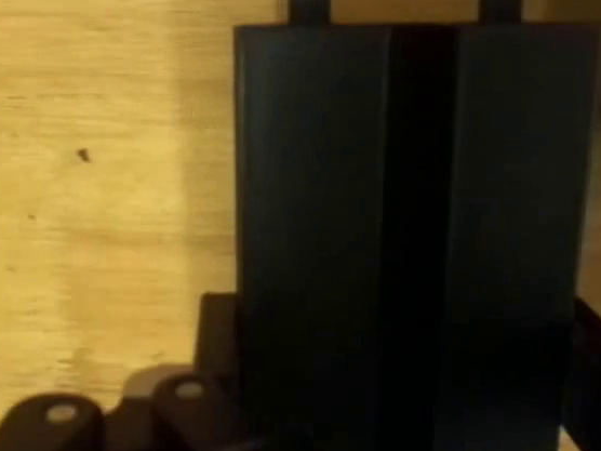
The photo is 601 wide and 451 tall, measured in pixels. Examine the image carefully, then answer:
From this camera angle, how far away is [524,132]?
0.503 feet

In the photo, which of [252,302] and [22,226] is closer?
[252,302]

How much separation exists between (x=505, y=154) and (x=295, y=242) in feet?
0.14

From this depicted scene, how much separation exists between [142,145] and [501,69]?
0.422 ft

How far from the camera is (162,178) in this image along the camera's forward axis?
24.8cm

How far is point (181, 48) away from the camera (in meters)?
0.23

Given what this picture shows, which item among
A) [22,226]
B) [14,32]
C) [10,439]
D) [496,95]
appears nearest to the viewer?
[10,439]

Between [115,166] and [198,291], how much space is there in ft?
0.16

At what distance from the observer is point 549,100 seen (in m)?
0.15

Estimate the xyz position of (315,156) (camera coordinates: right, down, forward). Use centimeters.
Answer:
(0.3, -1.3, 15.2)

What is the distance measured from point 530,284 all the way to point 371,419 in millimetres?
42

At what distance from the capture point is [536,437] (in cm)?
16.8

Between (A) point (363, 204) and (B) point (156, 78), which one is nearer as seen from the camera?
(A) point (363, 204)

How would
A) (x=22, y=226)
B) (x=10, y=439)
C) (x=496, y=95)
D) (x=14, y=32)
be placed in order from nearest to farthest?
1. (x=10, y=439)
2. (x=496, y=95)
3. (x=14, y=32)
4. (x=22, y=226)

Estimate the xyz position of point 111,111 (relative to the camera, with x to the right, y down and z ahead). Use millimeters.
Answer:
(-58, -35, 241)

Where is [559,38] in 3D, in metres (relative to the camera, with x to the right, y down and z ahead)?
(0.047, -0.034, 0.149)

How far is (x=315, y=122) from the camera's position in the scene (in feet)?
0.49

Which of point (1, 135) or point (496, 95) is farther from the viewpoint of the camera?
point (1, 135)

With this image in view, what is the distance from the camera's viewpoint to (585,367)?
0.480 feet

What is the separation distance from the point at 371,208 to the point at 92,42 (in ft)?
0.39

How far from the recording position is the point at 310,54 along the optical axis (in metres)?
0.15

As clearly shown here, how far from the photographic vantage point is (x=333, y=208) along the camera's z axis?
0.511ft

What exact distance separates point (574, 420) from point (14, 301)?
0.608 feet
